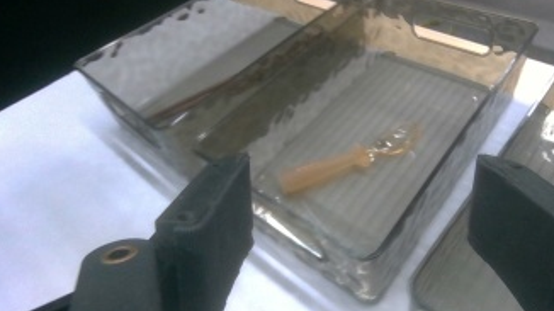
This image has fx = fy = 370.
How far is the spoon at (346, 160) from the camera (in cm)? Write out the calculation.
Physical size ≈ 13.8 cm
Endpoints: (280, 186), (420, 133)
Size in the image = √((420 - 280)² + (186 - 133)²) = 150 px
Distance = focal length · physical size / size in the image = 370 · 13.8 / 150 = 34.0 cm
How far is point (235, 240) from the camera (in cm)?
8.2
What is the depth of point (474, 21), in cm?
34.3
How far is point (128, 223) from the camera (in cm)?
31.5
